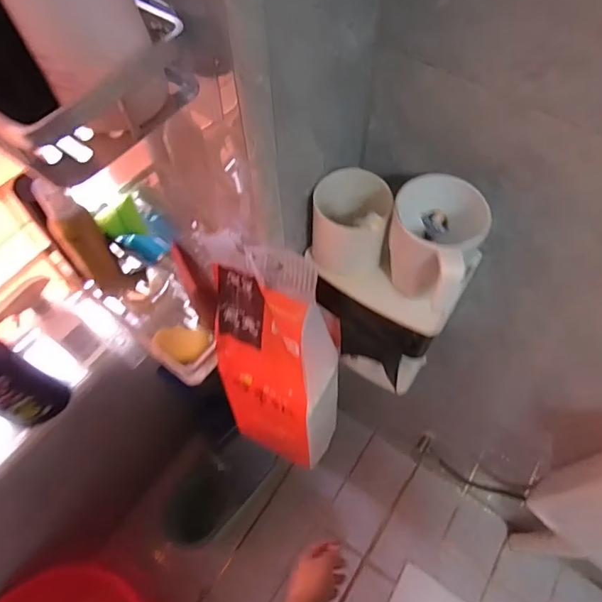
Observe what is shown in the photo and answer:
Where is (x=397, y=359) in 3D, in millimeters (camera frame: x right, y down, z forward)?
(120, 70, 565)

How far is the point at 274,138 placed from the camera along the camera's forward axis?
14.49 inches

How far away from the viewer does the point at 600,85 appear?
338mm

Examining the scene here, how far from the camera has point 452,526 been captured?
1315 millimetres

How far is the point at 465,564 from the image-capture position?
128.2cm

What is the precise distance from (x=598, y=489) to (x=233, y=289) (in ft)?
3.163

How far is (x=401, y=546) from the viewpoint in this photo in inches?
50.25

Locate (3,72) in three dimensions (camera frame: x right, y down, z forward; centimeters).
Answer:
(-19.0, -14.7, 30.3)

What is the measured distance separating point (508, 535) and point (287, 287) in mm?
1203

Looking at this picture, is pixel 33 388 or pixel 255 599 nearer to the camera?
pixel 33 388

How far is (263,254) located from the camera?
1.655 feet

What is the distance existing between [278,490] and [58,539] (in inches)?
21.56

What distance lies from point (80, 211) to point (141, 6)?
30.3 cm

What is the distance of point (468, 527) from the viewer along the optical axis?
4.311 ft

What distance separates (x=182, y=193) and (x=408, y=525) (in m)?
1.089

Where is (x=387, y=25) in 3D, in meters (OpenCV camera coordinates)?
(0.079, -0.248, 0.402)

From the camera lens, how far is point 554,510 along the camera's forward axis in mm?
1126

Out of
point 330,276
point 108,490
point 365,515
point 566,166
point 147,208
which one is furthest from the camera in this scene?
point 365,515

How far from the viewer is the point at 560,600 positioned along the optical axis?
1231mm

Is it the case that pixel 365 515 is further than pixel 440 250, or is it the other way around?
pixel 365 515

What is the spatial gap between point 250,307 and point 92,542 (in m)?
0.892

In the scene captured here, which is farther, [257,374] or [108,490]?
[108,490]

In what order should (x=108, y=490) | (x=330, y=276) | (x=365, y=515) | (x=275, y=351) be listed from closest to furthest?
1. (x=330, y=276)
2. (x=275, y=351)
3. (x=108, y=490)
4. (x=365, y=515)
